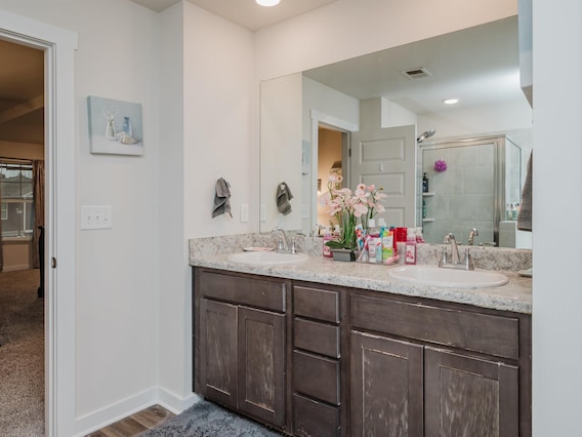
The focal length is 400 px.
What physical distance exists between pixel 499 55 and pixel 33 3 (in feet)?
7.44

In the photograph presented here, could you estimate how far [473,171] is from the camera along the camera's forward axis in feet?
6.63

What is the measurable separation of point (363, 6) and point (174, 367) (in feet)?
7.71

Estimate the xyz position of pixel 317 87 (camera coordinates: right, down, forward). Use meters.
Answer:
(0.16, -0.82, 2.49)

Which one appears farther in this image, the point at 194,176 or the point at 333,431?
the point at 194,176

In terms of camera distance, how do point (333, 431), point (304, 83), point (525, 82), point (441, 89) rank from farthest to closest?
point (304, 83), point (441, 89), point (333, 431), point (525, 82)

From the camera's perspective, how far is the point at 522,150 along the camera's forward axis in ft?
6.07

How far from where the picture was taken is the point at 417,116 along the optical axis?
218cm

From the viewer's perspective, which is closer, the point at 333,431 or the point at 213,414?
the point at 333,431

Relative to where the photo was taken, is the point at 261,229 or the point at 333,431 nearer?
the point at 333,431

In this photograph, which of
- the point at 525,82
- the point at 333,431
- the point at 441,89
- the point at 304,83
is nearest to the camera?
the point at 525,82

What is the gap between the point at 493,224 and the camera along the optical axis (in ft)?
6.35

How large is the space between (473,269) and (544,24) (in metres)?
1.10

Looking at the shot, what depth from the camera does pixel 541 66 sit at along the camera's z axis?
1.23 metres

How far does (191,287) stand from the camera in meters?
2.34

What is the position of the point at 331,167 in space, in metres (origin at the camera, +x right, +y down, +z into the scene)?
(0.25, -0.32, 2.48)

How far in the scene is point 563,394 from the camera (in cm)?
121

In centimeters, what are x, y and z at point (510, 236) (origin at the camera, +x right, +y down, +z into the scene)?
(103, 8, 188)

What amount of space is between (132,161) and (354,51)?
1433mm

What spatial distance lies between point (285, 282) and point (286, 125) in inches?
46.8

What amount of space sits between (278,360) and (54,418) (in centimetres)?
118

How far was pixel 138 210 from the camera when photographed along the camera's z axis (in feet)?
7.72

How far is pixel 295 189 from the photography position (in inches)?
104
